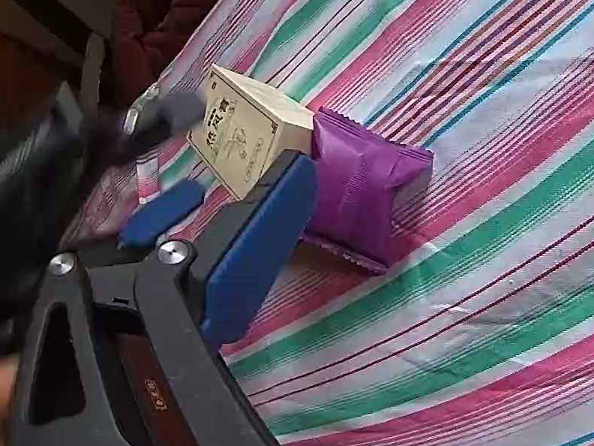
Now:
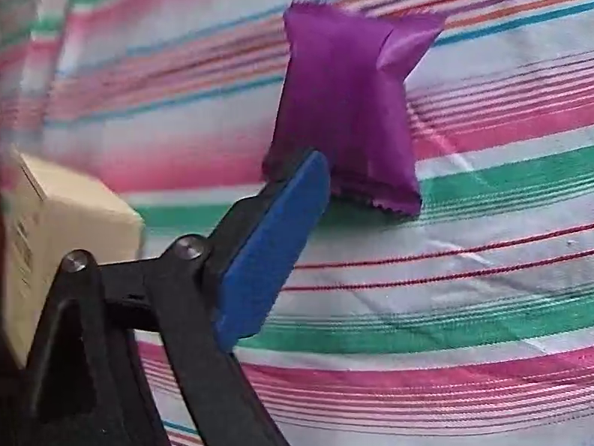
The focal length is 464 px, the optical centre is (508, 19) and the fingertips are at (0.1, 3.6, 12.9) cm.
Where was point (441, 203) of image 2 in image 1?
[429, 279]
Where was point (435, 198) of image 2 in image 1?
[424, 276]
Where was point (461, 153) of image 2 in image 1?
[430, 241]
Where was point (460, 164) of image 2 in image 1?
[431, 248]
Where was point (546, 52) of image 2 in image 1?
[458, 149]
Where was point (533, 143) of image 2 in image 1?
[470, 217]
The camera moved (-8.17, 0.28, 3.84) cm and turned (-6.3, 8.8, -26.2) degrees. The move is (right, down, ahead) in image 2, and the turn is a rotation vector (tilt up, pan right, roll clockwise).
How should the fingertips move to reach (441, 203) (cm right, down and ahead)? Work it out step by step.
Match in image 1: (429, 279)
Lens distortion: too large to triangulate
Estimated depth ≈ 13.7 cm
Right of the camera ≈ -2.1 cm
Down from the camera ≈ 5.8 cm
Offset = (right, down, depth) - fingertips = (-2.1, 5.8, 13.7) - (0.1, 3.6, 12.9) = (-2.2, 2.2, 0.8) cm
Is that point where the fingertips would close? no
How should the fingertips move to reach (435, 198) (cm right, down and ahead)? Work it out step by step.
Match in image 1: (424, 276)
Lens distortion: too large to triangulate
Estimated depth ≈ 13.8 cm
Right of the camera ≈ -2.3 cm
Down from the camera ≈ 5.7 cm
Offset = (right, down, depth) - fingertips = (-2.3, 5.7, 13.8) - (0.1, 3.6, 12.9) = (-2.4, 2.1, 0.9) cm
Is that point where the fingertips would close? no
